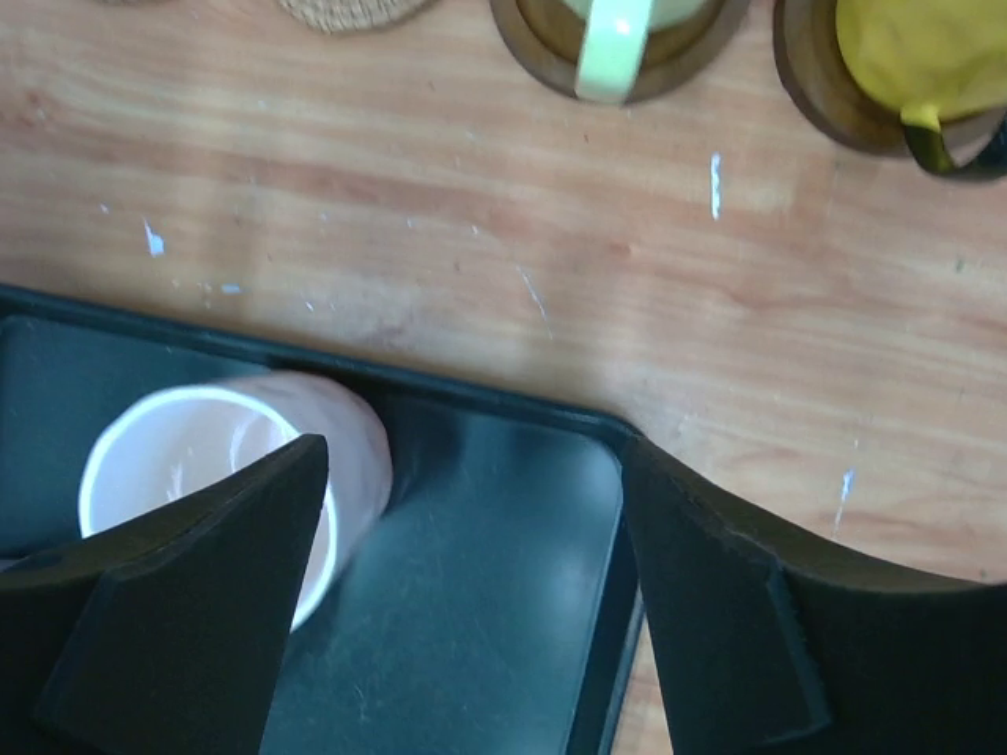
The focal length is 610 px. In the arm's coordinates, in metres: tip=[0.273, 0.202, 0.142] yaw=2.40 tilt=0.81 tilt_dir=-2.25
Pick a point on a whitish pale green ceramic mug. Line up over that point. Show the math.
Whitish pale green ceramic mug: pixel (620, 24)
Going straight down, the gripper lands at: (500, 407)
Error right in the picture ≈ 0.037 m
Error up in the picture ≈ 0.110 m
Picture right, in the arm's axes = (cos(yaw), sin(yaw)) = (cos(2.40), sin(2.40)) = (-0.737, 0.675)
Picture up, in the arm's axes = (-sin(yaw), cos(yaw)) = (-0.675, -0.737)
Move = error right × picture right + error up × picture up = 0.037 × (-0.737, 0.675) + 0.110 × (-0.675, -0.737) = (-0.102, -0.056) m
New position = tip + move = (0.273, 0.202) + (-0.102, -0.056) = (0.171, 0.146) m
Distance to move = √((-0.102)² + (-0.056)²) = 0.116 m
Lined up before the move (within 0.02 m)? 0.116 ≥ 0.02, so no
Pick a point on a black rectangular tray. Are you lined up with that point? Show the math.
Black rectangular tray: pixel (477, 629)
Going straight down, the gripper lands at: (500, 407)
Error right in the picture ≈ -0.013 m
Error up in the picture ≈ -0.107 m
Picture right, in the arm's axes = (cos(yaw), sin(yaw)) = (cos(2.40), sin(2.40)) = (-0.737, 0.675)
Picture up, in the arm's axes = (-sin(yaw), cos(yaw)) = (-0.675, -0.737)
Move = error right × picture right + error up × picture up = -0.013 × (-0.737, 0.675) + (-0.107) × (-0.675, -0.737) = (0.082, 0.070) m
New position = tip + move = (0.273, 0.202) + (0.082, 0.070) = (0.355, 0.272) m
Distance to move = √(0.082² + 0.070²) = 0.108 m
Lined up (within 0.02 m)? 0.108 ≥ 0.02, so no
